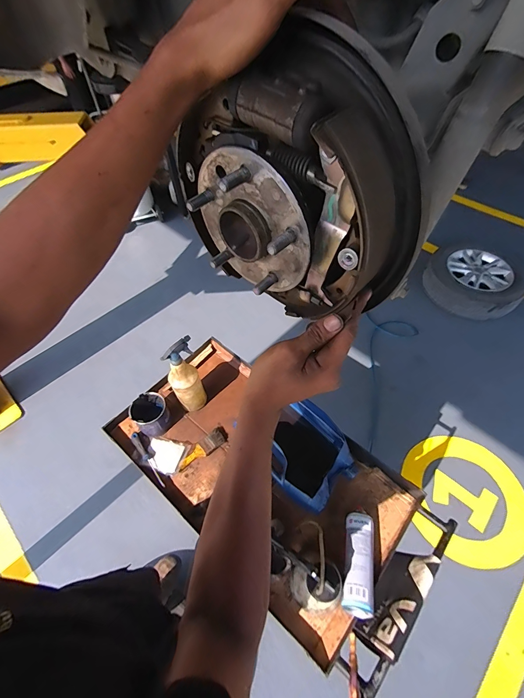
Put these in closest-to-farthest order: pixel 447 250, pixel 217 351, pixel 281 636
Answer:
pixel 217 351
pixel 281 636
pixel 447 250

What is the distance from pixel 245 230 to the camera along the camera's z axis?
35.3cm

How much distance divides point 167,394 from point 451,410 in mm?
1600

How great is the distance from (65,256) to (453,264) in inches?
102.23

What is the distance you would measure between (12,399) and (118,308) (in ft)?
2.695

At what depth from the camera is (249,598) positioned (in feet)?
1.125

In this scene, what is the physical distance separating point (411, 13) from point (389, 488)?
0.981m

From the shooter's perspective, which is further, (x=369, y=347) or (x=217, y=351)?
(x=369, y=347)

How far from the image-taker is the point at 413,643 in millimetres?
1422

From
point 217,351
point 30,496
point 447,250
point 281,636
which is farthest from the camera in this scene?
point 447,250

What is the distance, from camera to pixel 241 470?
0.364 m

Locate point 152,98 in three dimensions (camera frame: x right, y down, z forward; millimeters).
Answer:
(-83, -191, 250)

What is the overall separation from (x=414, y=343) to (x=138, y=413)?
177.1 centimetres

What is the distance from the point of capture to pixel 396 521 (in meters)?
0.841

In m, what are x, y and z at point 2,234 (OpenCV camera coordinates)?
(-0.198, -0.088, 0.251)

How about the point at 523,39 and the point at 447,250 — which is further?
the point at 447,250

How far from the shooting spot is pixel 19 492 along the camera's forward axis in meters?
1.758

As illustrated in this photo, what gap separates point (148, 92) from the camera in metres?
0.250

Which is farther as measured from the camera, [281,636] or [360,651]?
[281,636]

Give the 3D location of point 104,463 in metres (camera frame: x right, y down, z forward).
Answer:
(-0.906, 0.661, 1.892)

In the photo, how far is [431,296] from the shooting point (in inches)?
87.80

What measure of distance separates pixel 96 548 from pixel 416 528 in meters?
1.418

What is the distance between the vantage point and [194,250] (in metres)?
2.581
